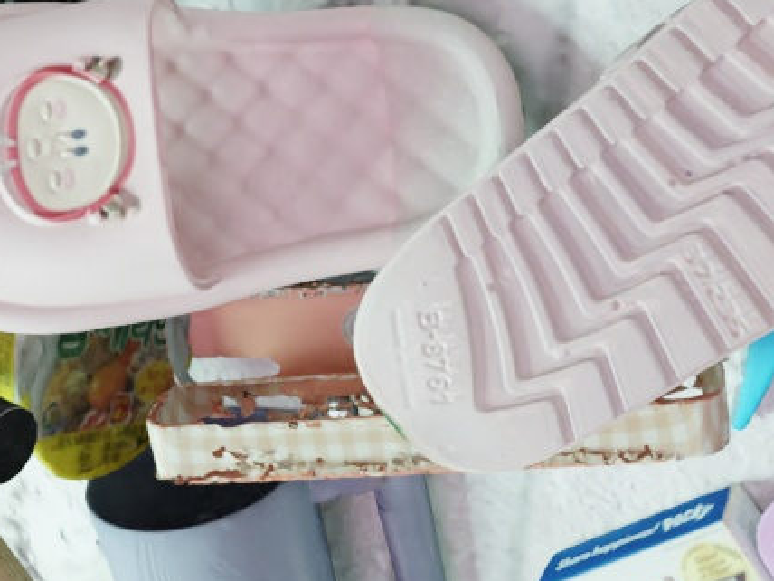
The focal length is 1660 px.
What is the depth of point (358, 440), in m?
0.496
